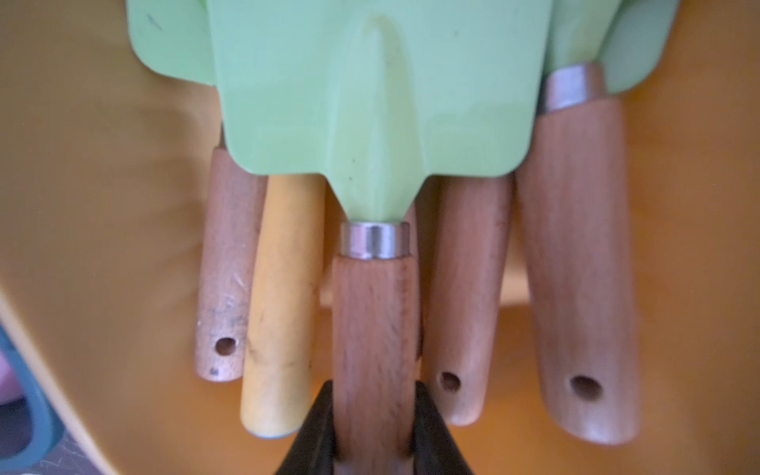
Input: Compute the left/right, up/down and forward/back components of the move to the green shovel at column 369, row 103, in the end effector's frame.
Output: left: 0.1 cm, up: 8.6 cm, forward: 0.6 cm
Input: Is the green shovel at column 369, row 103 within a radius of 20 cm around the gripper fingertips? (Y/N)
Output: Y
